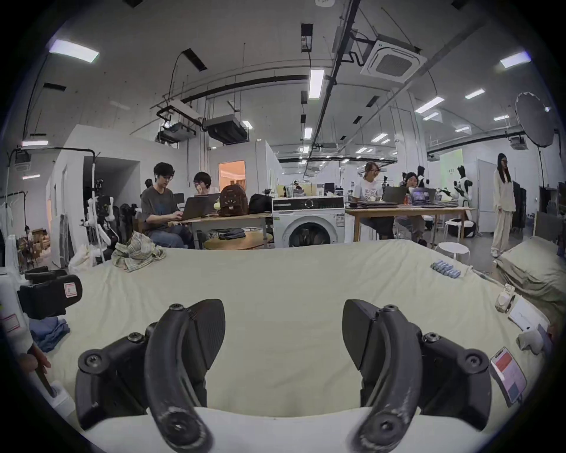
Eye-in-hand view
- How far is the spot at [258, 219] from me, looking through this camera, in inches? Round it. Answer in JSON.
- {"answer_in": 55}
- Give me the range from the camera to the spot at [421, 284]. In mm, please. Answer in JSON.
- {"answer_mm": 404}
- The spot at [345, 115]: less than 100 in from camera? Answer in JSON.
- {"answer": false}
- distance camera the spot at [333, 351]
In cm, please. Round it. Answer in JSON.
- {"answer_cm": 25}
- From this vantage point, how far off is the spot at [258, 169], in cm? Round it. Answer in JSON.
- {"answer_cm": 605}
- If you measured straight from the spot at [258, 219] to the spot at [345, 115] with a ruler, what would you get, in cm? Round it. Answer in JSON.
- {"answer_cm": 798}
